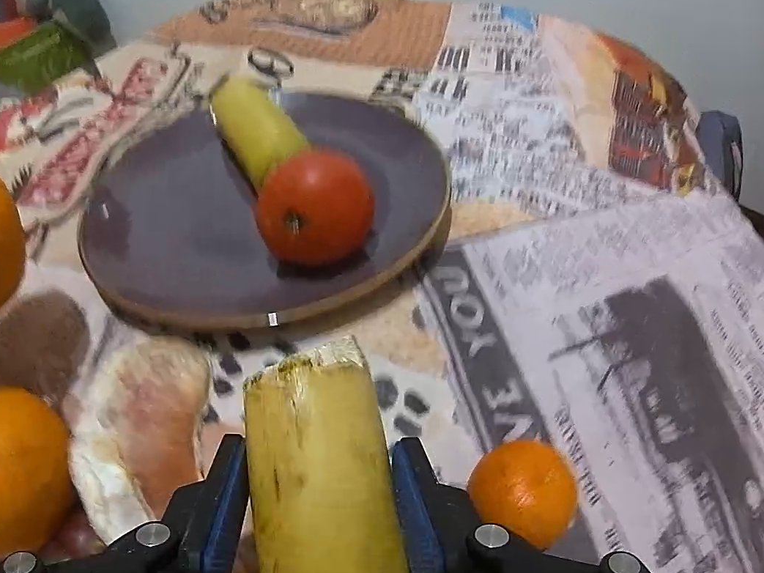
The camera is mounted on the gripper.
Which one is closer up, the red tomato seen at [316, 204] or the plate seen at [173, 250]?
The red tomato
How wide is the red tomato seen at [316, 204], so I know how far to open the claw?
4.7 cm
